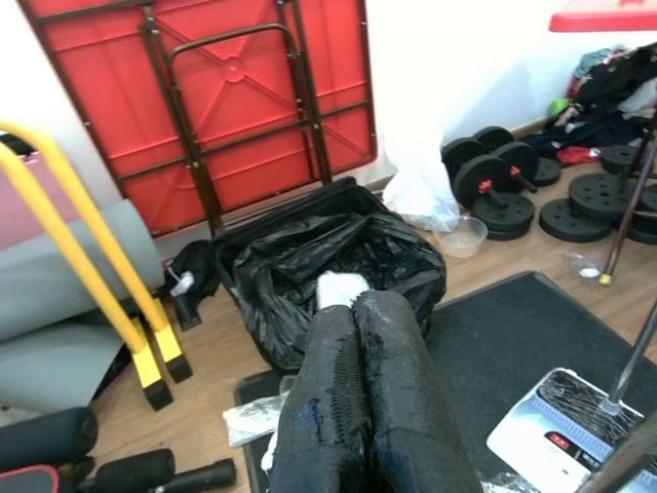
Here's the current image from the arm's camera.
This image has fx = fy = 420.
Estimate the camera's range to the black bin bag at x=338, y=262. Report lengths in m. It's 1.098 m away.
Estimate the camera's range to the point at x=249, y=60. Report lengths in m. It's 1.082 m away.
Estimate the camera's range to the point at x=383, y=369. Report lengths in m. It's 0.070 m away.
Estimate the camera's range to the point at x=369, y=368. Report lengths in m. It's 0.073 m away.
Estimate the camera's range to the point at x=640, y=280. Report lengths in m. It's 1.082 m away.
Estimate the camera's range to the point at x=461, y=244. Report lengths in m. It's 1.269 m away.
